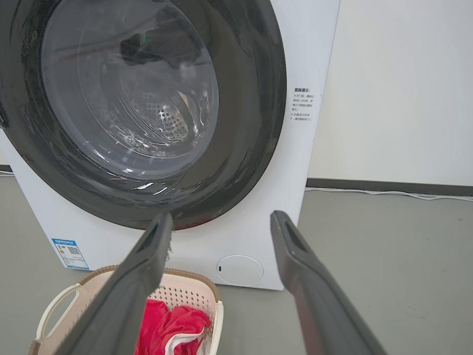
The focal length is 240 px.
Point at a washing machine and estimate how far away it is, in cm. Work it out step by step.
Pixel: (152, 95)
Edge pixels: (0, 144), (312, 144)
Apparent size = 312 − 0 = 312 px
Real size ≈ 60.2 cm
Depth = focal length × real size ÷ apparent size = 240 × 60.2 ÷ 312 = 46.3 cm
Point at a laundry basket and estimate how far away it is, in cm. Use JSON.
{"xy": [185, 290], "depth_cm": 51.5}
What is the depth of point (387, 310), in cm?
57.0
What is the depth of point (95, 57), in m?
0.40
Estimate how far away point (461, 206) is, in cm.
92.3
